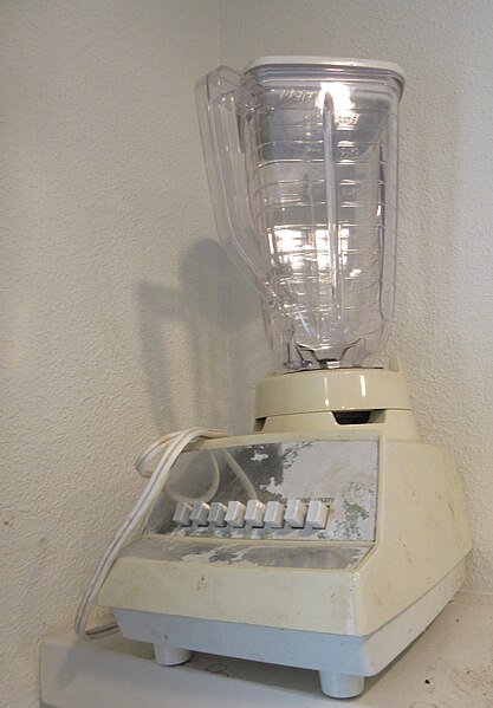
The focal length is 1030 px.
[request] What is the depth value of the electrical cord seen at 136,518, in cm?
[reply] 63.3 cm.
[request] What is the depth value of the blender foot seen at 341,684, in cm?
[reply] 52.9 cm.
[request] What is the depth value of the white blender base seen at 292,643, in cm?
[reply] 53.0 cm.
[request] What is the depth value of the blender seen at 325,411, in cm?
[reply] 64.7 cm.
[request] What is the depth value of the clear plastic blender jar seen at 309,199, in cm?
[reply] 72.1 cm.
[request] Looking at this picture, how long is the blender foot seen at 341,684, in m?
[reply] 0.022 m.
